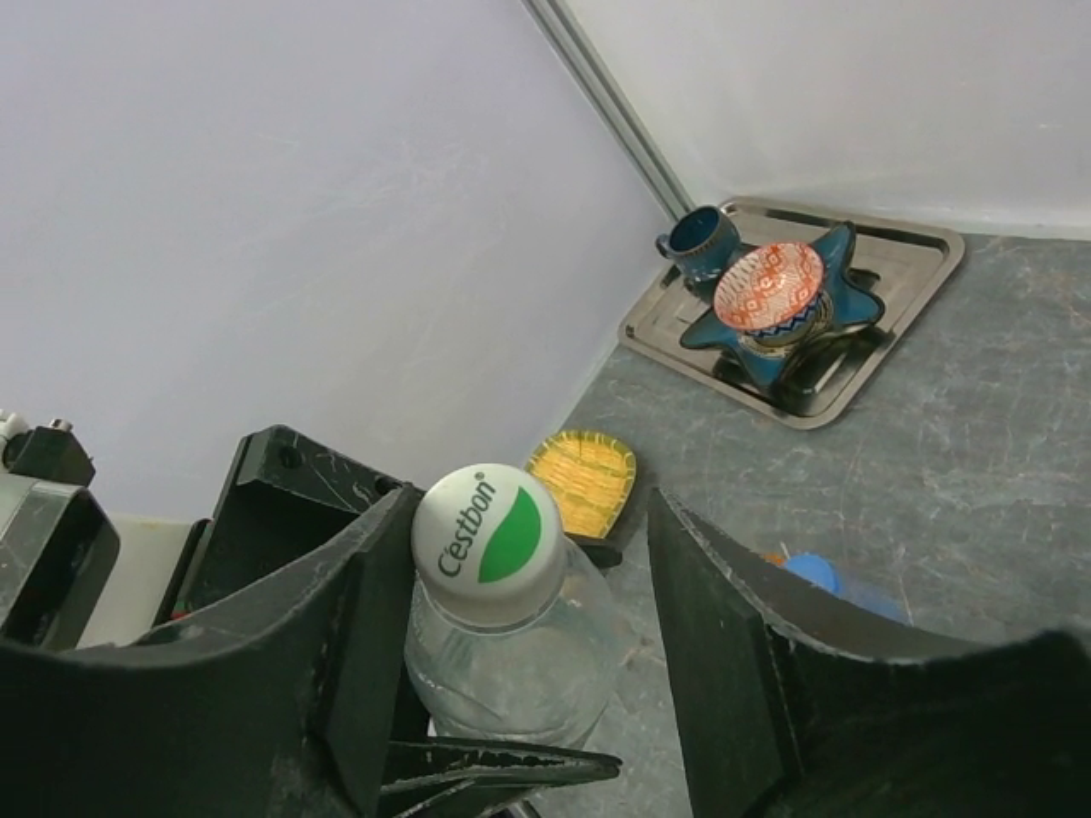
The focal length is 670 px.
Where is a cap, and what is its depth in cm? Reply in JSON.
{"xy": [490, 544], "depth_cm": 13.5}
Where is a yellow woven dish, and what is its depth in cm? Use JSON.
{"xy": [585, 467], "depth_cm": 79.4}
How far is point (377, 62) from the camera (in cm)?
69.8
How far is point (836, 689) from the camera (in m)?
0.056
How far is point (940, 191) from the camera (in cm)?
68.0
